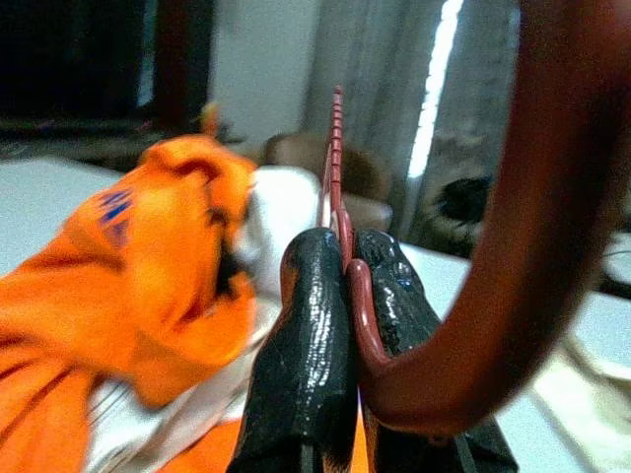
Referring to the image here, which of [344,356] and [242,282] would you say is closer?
[344,356]

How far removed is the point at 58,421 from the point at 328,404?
0.231 meters

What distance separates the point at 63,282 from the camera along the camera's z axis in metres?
0.270

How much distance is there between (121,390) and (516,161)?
269 millimetres

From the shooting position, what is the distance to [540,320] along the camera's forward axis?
41 mm

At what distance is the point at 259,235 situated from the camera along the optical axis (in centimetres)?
31.4

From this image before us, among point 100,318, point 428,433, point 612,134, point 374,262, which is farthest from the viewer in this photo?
point 100,318

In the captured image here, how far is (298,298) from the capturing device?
0.226ft

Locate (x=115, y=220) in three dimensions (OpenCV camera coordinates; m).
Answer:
(-0.138, -0.009, 0.278)

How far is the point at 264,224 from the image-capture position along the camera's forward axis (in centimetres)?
31.4

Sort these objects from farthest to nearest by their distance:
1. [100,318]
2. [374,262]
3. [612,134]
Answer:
1. [100,318]
2. [374,262]
3. [612,134]

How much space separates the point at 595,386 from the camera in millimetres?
453

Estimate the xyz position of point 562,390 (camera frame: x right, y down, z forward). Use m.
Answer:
(0.279, 0.179, 0.453)

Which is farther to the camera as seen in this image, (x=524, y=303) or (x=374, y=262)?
(x=374, y=262)

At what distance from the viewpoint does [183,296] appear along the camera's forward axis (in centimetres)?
25.6

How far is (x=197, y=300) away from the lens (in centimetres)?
26.8

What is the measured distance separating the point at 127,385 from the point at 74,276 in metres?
0.085

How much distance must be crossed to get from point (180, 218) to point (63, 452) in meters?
0.147

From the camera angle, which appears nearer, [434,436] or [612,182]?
[612,182]

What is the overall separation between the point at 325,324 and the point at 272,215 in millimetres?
261

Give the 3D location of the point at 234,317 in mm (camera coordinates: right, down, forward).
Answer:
(-55, 58, 273)

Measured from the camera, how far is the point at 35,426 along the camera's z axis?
0.212 metres

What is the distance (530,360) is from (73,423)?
0.845 feet
